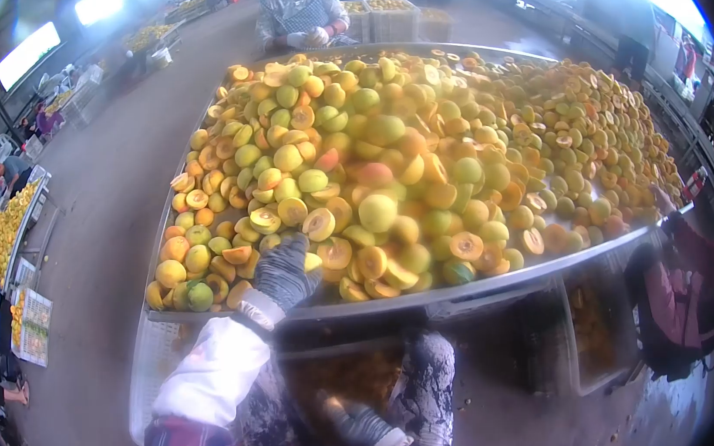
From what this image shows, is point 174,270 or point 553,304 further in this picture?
point 553,304

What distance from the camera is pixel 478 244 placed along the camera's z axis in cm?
44.7

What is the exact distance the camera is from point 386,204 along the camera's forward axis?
46.2 cm

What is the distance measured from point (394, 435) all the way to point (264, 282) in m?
0.32

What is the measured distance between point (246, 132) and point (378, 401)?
762mm

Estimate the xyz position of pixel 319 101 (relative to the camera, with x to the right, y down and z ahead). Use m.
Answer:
(-0.089, -0.296, 0.602)

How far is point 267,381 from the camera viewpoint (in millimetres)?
415

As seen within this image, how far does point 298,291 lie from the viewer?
377 millimetres

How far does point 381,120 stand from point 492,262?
380 mm

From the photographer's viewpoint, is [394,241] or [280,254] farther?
[394,241]

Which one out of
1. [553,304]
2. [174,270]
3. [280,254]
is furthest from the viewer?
[553,304]

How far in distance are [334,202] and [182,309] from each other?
0.38 m

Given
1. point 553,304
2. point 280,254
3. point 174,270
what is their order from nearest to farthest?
point 280,254 < point 174,270 < point 553,304

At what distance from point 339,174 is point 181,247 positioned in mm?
381

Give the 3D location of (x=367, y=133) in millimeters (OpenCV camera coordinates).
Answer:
(26, -204, 584)

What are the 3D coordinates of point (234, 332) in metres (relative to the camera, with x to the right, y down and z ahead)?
(-0.154, 0.139, 0.294)

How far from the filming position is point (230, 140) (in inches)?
25.02

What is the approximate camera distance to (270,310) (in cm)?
34.3

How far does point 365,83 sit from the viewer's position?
2.014ft

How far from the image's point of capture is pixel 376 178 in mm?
522

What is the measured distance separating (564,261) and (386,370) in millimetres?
503

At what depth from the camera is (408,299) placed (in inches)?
17.51
